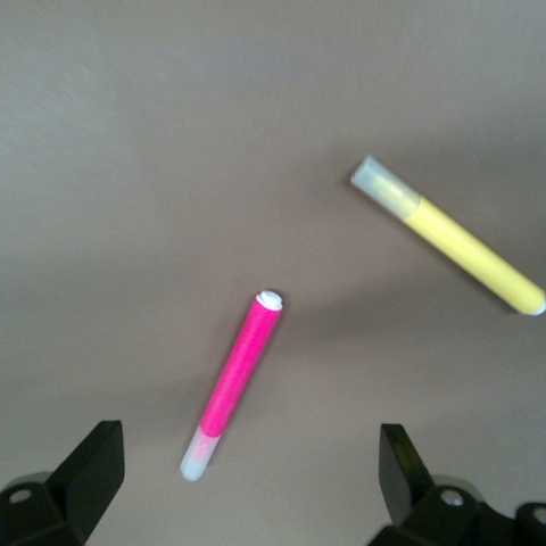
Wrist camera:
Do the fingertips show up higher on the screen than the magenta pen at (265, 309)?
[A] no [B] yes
A
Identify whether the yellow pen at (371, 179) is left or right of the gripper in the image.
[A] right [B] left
A
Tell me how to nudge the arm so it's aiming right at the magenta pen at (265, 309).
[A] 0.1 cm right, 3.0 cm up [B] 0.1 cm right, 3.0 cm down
A
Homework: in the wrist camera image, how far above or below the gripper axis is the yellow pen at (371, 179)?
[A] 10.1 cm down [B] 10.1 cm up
B
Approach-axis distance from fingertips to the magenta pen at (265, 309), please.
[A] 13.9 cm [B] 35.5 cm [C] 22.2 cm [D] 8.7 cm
D
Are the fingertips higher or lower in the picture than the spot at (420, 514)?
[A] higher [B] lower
A
